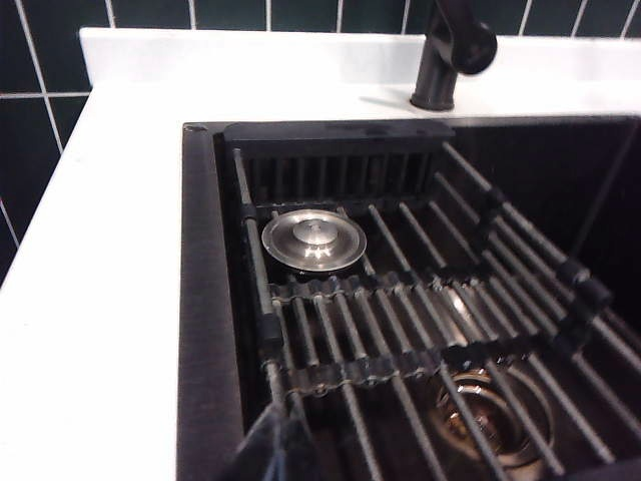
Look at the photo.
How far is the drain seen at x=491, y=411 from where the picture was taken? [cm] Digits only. 45.7
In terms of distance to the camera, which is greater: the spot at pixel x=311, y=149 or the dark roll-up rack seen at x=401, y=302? spot at pixel x=311, y=149
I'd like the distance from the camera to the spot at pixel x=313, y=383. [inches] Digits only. 10.7
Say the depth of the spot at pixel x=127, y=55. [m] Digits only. 0.460
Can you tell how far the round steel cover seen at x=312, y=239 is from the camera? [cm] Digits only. 36.4
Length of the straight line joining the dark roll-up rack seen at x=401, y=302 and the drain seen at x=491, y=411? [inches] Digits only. 8.0
